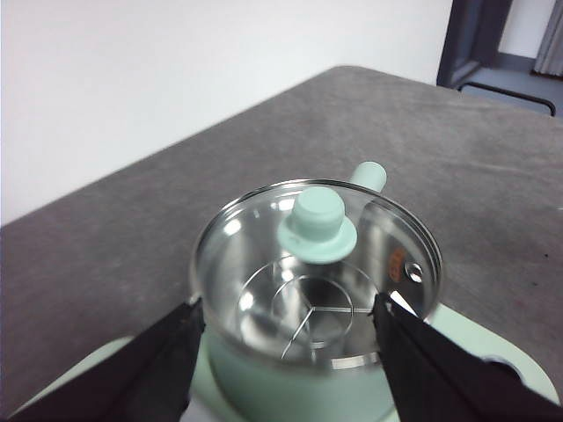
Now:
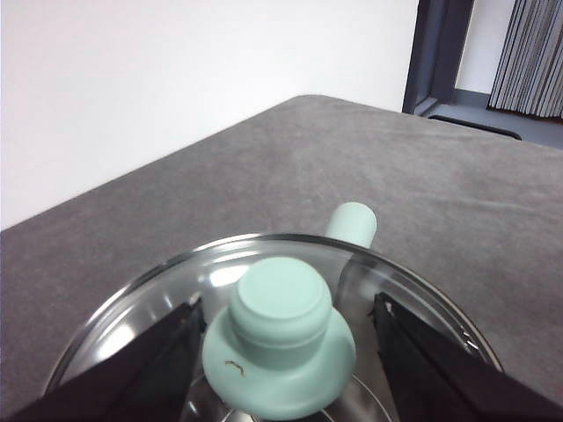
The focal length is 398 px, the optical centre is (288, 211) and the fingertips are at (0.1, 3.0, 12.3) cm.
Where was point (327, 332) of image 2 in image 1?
[342, 225]
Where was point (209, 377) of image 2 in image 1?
[281, 245]
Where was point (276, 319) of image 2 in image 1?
[316, 213]
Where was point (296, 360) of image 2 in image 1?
[324, 234]
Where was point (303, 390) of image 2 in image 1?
[328, 251]
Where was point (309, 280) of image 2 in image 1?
[333, 197]
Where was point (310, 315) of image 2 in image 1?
[333, 212]
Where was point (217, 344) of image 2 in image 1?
[284, 230]
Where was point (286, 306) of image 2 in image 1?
[321, 209]
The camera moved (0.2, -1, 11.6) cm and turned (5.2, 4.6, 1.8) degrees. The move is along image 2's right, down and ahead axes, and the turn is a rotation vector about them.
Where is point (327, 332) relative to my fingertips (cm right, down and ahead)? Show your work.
Same point in image 1: (342, 225)
Lens distortion: small
Corrected for the turn = (342, 225) rotated by (-5.2, -4.6, -1.8) degrees = (311, 260)
Shift in y = 260 - 332 = -72 px
Pixels from centre = 260 - 211 = 49 px
Depth = (focal length * move down - pixels from centre * move ahead) / shift = (398 * (-1) - 49 * 11.6) / (-72) = (-398 - 568.4) / (-72) = -966.4 / (-72) = 13.4 cm
Right of the camera = (x - centre x) * depth / focal length = (327 - 288) * 13.4 / 398 = 1.3 cm
Down from the camera = (y - centre y) * depth / focal length = (332 - 211) * 13.4 / 398 = 4.1 cm
From the fingertips = (right, down, depth) - fingertips = (1.3, 4.1, 13.4) - (0.1, 3.0, 12.3) = (1.2, 1.1, 1.1) cm
Between the fingers? maybe
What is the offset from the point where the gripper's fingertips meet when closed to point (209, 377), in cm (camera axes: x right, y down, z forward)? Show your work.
Same point in image 1: (281, 245)
Lens distortion: small
Corrected for the turn = (281, 245) rotated by (-5.2, -4.6, -1.8) degrees = (250, 283)
Shift in y = 283 - 377 = -94 px
Pixels from centre = 283 - 211 = 72 px
Depth = (focal length * move down - pixels from centre * move ahead) / shift = (398 * (-1) - 72 * 11.6) / (-94) = (-398 - 835.2) / (-94) = -1233.2 / (-94) = 13.1 cm
Right of the camera = (x - centre x) * depth / focal length = (209 - 288) * 13.1 / 398 = -2.6 cm
Down from the camera = (y - centre y) * depth / focal length = (377 - 211) * 13.1 / 398 = 5.5 cm
From the fingertips = (right, down, depth) - fingertips = (-2.6, 5.5, 13.1) - (0.1, 3.0, 12.3) = (-2.7, 2.5, 0.8) cm
Between the fingers? no
